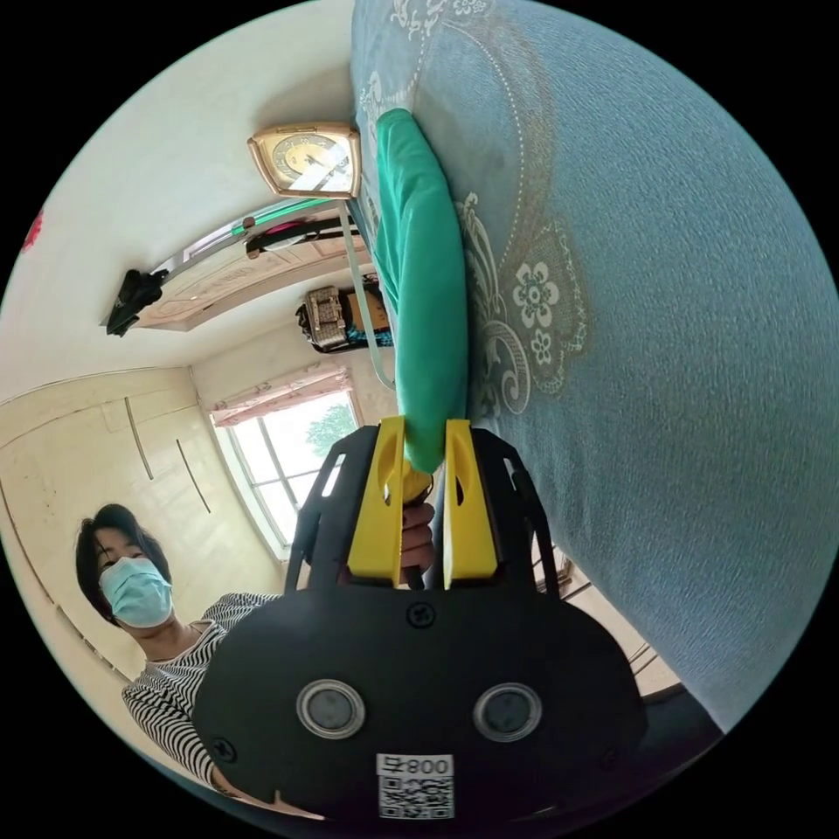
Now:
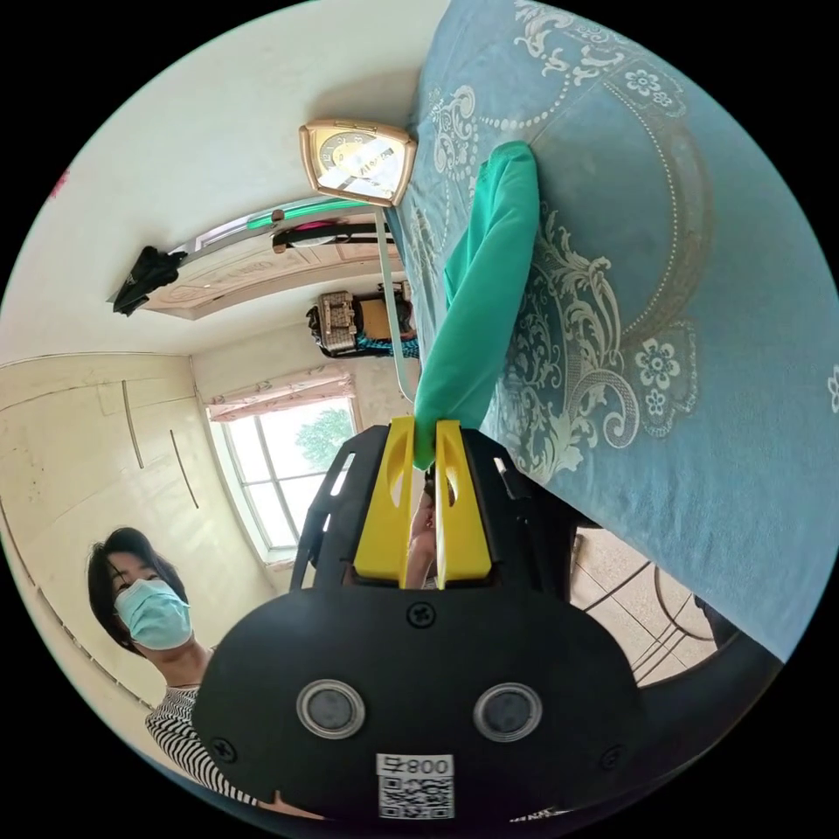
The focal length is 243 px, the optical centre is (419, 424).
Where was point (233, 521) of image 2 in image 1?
[246, 522]
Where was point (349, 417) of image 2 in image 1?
[351, 410]
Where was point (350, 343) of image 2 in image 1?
[341, 337]
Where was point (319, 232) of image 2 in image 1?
[289, 232]
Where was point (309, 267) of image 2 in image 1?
[292, 267]
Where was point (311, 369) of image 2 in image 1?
[308, 366]
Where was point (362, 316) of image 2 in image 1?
[350, 309]
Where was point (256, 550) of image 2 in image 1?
[271, 548]
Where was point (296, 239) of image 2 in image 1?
[268, 242]
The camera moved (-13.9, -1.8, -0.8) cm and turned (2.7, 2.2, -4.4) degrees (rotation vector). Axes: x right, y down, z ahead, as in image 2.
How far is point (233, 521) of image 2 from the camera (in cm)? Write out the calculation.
Same point in image 1: (246, 522)
Lens distortion: too large to triangulate
Depth ≈ 362.8 cm
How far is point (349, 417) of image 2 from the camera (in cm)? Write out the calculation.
Same point in image 1: (351, 410)
Lens distortion: small
With the camera's turn undone = (351, 410) rotated by (-2.7, -2.2, 4.4) degrees = (342, 416)
Shift in x = 342 − 349 = -7 px, too small to triangulate
Depth ≈ 396.4 cm
